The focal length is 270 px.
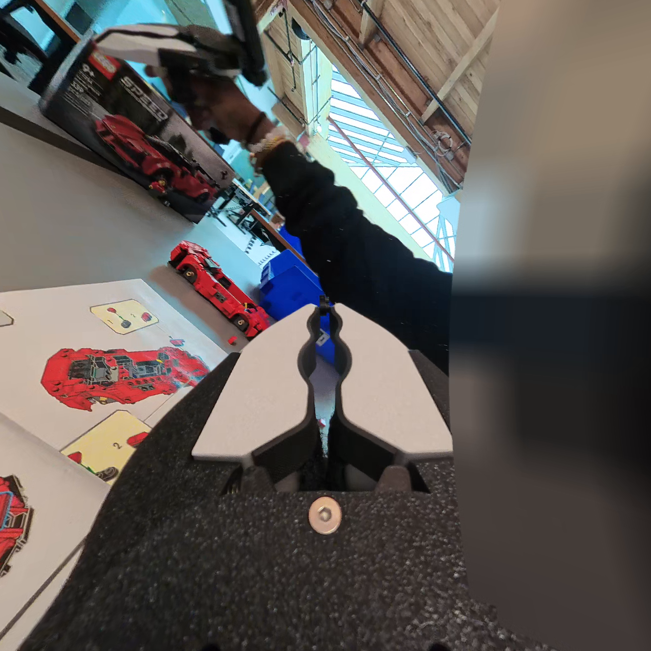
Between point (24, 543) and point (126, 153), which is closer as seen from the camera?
point (24, 543)

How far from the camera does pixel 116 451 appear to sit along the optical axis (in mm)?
132

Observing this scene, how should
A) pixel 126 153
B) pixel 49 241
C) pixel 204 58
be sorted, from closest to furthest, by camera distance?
pixel 49 241
pixel 204 58
pixel 126 153

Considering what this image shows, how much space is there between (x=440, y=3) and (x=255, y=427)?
14.072 feet

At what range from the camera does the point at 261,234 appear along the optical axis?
6.589 ft

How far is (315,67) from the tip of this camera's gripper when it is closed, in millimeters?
6383

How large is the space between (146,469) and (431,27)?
450.6 cm

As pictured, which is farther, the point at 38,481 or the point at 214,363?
the point at 214,363

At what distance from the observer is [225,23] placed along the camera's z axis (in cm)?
422.3

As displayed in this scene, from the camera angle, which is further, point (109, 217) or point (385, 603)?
point (109, 217)

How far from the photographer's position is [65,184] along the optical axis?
0.301m

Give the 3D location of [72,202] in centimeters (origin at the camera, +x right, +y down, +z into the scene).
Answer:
(-26.0, -12.6, 28.1)

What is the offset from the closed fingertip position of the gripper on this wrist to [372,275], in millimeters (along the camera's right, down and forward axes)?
(68, -64, 251)

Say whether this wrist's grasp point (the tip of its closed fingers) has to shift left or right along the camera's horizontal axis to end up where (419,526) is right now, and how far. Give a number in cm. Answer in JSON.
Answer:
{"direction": "right", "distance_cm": 1.7}

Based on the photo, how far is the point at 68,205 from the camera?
0.271 meters

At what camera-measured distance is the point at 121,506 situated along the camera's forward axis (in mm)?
55

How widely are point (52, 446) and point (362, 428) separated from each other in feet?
0.443

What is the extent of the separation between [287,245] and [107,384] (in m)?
1.795

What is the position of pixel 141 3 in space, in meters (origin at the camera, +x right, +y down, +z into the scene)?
(-2.568, -4.486, 3.806)

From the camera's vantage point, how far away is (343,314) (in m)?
0.116

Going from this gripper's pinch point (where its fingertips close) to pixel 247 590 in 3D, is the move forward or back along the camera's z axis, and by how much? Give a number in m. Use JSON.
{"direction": "back", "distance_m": 0.103}

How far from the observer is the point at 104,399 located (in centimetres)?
14.8

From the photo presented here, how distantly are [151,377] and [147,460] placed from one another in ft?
0.471

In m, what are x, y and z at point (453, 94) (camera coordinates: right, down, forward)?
(1.581, -2.858, 3.383)

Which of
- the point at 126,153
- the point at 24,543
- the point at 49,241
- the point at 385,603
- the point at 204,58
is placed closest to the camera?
the point at 385,603

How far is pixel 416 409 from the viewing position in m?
0.074
